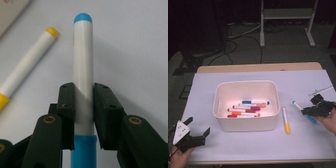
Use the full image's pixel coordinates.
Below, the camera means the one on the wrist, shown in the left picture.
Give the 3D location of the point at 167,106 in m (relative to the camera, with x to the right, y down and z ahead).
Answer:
(0.076, 0.021, 0.147)

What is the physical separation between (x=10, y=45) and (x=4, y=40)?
0.040 ft

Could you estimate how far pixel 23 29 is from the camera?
0.596 ft

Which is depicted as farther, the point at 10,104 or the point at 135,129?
the point at 10,104

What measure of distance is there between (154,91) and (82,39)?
0.09 meters

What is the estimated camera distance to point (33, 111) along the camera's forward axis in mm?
152

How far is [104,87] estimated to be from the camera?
0.10 metres

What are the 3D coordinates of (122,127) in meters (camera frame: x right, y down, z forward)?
(0.017, 0.020, 0.072)

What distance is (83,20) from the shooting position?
118mm

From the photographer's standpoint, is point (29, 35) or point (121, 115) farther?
point (29, 35)

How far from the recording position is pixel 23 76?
155 millimetres

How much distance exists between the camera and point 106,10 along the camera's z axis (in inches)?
7.14

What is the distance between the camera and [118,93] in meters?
0.15

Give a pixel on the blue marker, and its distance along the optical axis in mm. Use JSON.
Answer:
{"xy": [82, 63], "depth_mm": 105}

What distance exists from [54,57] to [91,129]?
0.334 ft

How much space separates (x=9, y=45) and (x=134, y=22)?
148 mm

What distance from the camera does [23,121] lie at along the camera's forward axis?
0.490 feet
